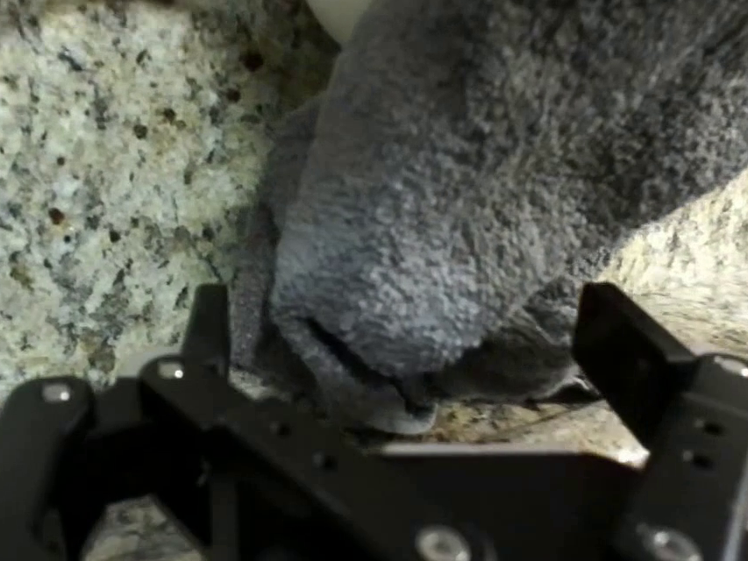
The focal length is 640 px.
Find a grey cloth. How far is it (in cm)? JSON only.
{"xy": [550, 99], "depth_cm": 13.8}
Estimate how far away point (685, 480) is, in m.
0.079
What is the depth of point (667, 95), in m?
0.148
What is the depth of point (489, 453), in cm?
9.6
